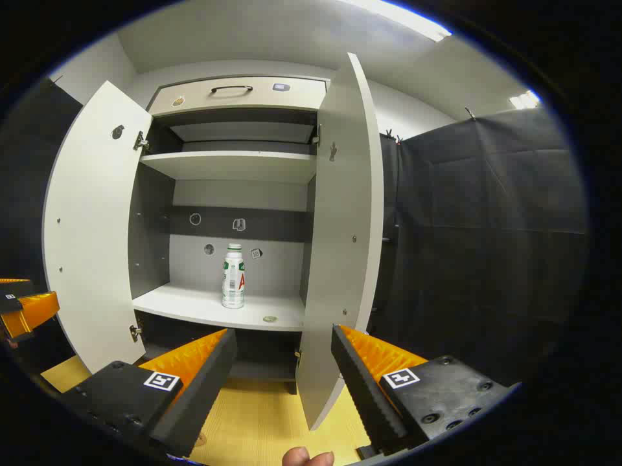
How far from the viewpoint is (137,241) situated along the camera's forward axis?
42.5cm

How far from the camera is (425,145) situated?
1016mm

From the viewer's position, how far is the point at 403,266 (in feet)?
3.574

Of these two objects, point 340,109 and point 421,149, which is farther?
point 421,149

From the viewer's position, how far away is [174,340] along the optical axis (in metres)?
0.514

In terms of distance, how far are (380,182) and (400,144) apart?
1.291 meters

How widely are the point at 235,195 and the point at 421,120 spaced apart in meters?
1.692

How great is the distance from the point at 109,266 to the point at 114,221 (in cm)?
11.9

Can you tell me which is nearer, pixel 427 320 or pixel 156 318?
pixel 156 318

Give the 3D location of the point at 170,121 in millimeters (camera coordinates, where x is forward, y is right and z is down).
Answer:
(420, -391, -383)

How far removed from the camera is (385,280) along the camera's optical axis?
1.166 meters

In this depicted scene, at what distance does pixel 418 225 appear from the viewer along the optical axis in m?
1.039

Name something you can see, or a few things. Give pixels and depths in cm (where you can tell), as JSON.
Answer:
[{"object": "bottle", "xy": [233, 276], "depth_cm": 52.4}, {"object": "wooden table", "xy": [259, 421]}]

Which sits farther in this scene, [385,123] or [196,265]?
[385,123]

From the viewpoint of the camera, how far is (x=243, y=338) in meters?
0.635

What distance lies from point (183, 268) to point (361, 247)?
0.707m

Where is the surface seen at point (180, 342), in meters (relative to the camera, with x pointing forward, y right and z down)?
(0.523, -0.439, 0.438)

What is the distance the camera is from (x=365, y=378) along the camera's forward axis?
2.90 inches
